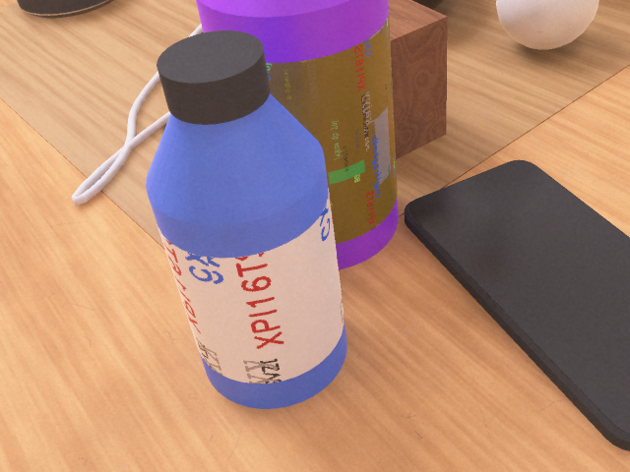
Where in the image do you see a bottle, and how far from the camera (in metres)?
(246, 225), 0.211 metres

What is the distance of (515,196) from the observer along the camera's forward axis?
0.33m

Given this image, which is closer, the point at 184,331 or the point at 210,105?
the point at 210,105

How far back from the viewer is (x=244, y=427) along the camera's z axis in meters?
0.26

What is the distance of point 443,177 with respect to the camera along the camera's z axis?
35.8 centimetres

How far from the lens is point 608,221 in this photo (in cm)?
31.2

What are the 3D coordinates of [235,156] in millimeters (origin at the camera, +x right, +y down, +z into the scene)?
(-22, -22, 207)

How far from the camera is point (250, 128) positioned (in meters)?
0.21

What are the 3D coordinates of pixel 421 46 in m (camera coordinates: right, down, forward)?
(0.049, -0.088, 0.343)

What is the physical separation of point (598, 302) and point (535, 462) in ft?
0.23

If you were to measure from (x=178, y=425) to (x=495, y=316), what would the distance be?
0.12 metres

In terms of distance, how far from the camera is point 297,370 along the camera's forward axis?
25.7cm

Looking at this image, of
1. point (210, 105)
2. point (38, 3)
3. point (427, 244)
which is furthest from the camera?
point (38, 3)

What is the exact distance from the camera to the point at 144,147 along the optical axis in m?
0.41

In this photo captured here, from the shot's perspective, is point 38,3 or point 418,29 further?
point 38,3

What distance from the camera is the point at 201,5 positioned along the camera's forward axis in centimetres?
25.8

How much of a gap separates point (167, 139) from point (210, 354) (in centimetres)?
8.2

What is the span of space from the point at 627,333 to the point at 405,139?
5.85 inches
